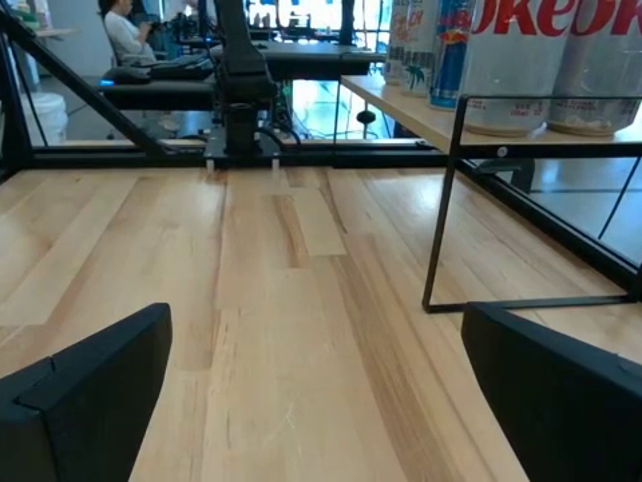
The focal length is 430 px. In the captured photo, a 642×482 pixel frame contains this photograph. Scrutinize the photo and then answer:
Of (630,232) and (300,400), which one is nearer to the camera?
(300,400)

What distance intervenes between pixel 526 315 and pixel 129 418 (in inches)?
15.96

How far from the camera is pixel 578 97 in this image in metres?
0.345

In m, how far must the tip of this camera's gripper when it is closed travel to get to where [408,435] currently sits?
0.216

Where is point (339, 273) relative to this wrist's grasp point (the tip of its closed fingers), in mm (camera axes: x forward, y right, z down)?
(347, 17, 15)

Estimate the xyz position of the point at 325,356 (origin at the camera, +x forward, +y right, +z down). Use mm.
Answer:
(346, 3, 92)

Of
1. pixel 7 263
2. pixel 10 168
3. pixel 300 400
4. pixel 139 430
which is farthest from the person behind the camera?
pixel 10 168

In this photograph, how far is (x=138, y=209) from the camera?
0.560 m

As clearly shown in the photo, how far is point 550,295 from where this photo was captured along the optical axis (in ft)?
1.471

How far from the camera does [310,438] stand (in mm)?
278

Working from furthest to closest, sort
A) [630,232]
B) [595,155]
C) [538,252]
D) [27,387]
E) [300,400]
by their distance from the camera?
[630,232]
[538,252]
[595,155]
[300,400]
[27,387]

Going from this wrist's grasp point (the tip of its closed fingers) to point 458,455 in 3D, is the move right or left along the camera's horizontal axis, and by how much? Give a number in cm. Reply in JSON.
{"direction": "right", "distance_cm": 8.5}

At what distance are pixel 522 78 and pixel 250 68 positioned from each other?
0.452 m

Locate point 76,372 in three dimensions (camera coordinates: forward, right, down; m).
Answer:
(0.065, -0.039, 0.021)

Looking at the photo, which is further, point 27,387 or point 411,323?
point 411,323

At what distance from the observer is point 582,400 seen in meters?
0.073

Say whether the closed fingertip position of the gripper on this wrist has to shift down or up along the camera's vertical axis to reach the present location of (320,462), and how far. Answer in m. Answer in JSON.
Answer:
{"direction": "down", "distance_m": 0.117}

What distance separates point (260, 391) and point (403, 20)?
486 millimetres

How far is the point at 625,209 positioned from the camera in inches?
108.41

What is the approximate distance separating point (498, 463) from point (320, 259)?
25.9 cm

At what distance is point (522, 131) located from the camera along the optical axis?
0.348m

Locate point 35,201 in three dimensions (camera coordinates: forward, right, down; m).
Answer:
(0.565, -0.397, -0.055)

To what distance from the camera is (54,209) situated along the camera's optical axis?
21.40 inches

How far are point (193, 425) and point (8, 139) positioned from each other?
612 millimetres

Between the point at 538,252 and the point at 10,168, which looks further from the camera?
the point at 10,168

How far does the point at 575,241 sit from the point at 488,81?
287 mm

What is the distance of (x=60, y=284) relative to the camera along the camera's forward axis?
1.319ft
